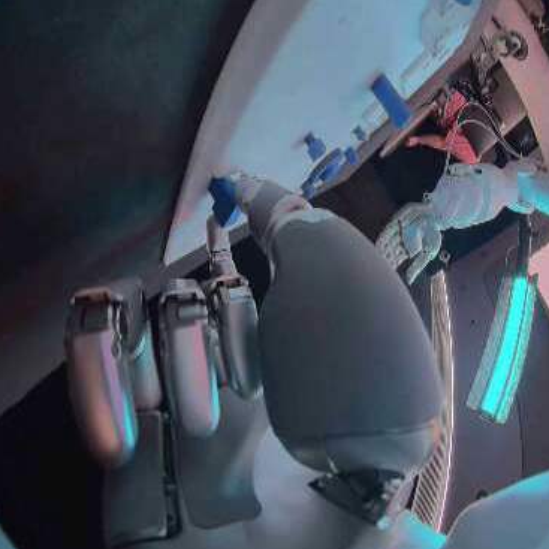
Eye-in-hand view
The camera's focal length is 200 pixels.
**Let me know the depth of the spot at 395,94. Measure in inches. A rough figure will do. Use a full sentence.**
Relative to the camera, the spot at 395,94 sits at a depth of 4 inches.

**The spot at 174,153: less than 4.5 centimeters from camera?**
Nope.

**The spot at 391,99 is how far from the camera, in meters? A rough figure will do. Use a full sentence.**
In this image, the depth of the spot at 391,99 is roughly 0.11 meters.

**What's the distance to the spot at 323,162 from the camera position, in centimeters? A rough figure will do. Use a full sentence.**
The z-distance from the camera to the spot at 323,162 is 26 centimeters.

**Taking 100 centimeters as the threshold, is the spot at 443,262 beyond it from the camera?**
Yep.

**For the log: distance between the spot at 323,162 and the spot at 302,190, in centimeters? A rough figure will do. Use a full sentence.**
The spot at 323,162 and the spot at 302,190 sit about 6 centimeters from each other.

